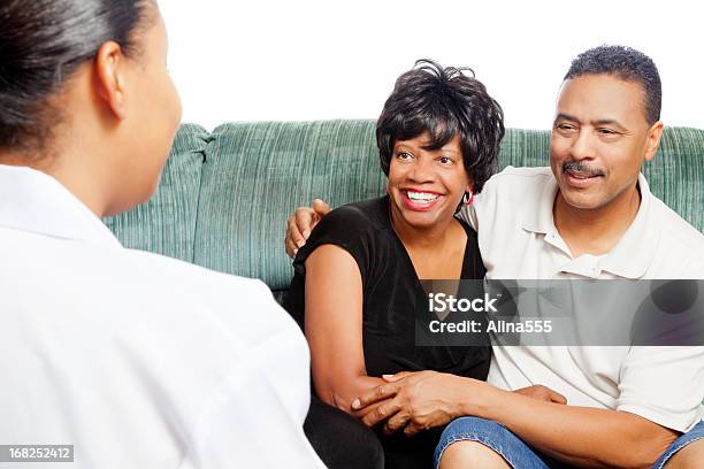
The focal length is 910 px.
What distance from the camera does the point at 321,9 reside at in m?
2.86

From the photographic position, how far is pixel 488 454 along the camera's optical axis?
61.1 inches

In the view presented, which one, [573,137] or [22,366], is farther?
[573,137]

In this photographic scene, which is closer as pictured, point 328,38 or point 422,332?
point 422,332

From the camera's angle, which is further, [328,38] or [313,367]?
[328,38]

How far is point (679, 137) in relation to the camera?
7.55 ft

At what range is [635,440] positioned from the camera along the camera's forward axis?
5.36ft

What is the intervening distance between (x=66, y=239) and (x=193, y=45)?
2.44 meters

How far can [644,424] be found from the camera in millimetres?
1637

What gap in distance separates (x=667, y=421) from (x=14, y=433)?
51.7 inches

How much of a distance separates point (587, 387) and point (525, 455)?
0.83ft

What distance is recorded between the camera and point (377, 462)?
1587 millimetres

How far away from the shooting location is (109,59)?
0.72 meters

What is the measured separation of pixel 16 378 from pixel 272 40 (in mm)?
2414

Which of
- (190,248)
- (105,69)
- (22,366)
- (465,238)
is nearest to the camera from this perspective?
(22,366)

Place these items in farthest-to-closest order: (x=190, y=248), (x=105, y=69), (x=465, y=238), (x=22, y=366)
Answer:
(x=190, y=248) → (x=465, y=238) → (x=105, y=69) → (x=22, y=366)

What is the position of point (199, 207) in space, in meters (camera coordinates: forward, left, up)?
(2.46, 0.41, 0.07)

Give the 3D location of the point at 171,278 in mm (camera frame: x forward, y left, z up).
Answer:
(600, 118, -29)

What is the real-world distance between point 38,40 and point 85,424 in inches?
11.8

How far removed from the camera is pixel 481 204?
1993 mm

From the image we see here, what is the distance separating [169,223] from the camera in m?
2.44

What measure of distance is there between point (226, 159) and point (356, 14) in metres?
0.70

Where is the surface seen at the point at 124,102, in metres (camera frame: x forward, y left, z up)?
(0.74, 0.18, 0.11)
